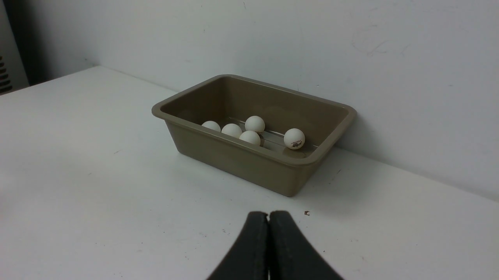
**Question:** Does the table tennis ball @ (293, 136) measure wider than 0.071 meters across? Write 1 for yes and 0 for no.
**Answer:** 0

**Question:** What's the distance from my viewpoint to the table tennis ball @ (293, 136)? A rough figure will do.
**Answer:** 0.66 meters

